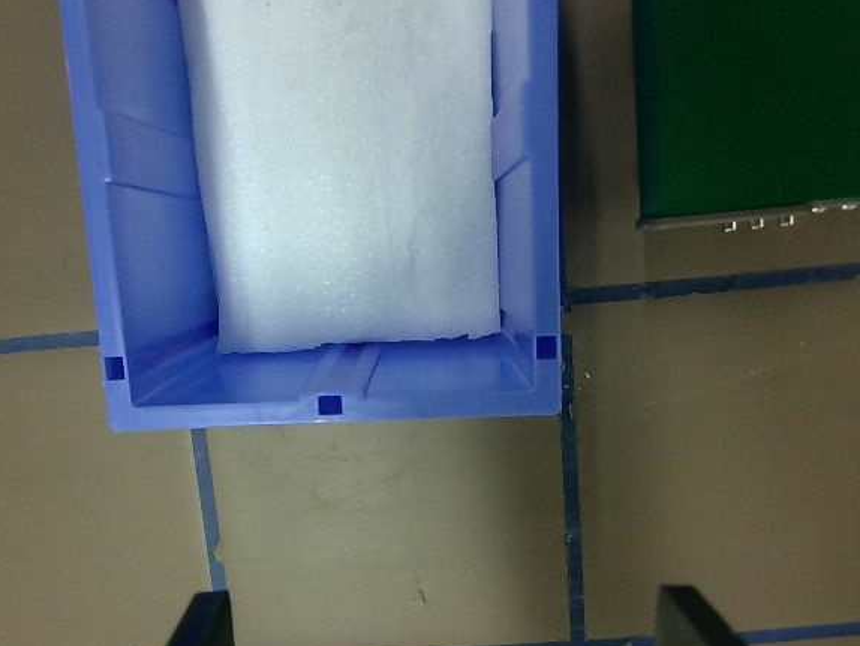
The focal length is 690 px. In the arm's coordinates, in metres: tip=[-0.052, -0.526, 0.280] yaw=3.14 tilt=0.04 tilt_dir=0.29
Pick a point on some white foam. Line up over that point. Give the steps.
White foam: pixel (342, 105)
Where the gripper would land: (425, 389)
Gap right in the image ≈ -0.044 m
Gap up in the image ≈ 0.167 m
Image right, in the arm's axes = (cos(yaw), sin(yaw)) = (cos(3.14), sin(3.14)) = (-1.000, 0.002)
Image up, in the arm's axes = (-sin(yaw), cos(yaw)) = (-0.002, -1.000)
Move = gap right · image right + gap up · image up = -0.044 · (-1.000, 0.002) + 0.167 · (-0.002, -1.000) = (0.044, -0.167) m
Goal = tip + move = (-0.052, -0.526) + (0.044, -0.167) = (-0.008, -0.693) m
Length of the move = √(0.044² + (-0.167)²) = 0.173 m
Lined up before moving (within 0.02 m)? 0.173 ≥ 0.02, so no
